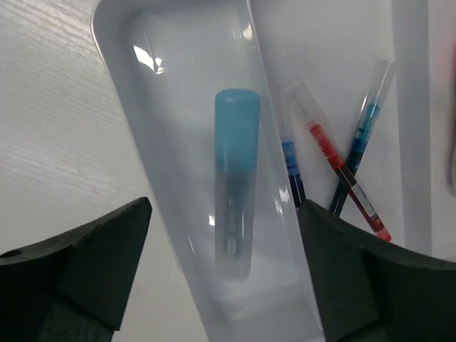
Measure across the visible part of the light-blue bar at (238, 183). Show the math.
Physical size ≈ 3.0 cm
Edges: (215, 183), (255, 183)
Size in the image = 255 - 215 = 40 px
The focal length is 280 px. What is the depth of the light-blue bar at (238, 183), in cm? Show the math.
Distance = focal length · physical size / size in the image = 280 · 3.0 / 40 = 21.0 cm
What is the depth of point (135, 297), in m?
0.244
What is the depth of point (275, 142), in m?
0.206
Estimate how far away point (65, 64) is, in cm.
17.7
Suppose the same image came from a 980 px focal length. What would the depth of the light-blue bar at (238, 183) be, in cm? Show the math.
Distance = focal length · physical size / size in the image = 980 · 3.0 / 40 = 73.5 cm
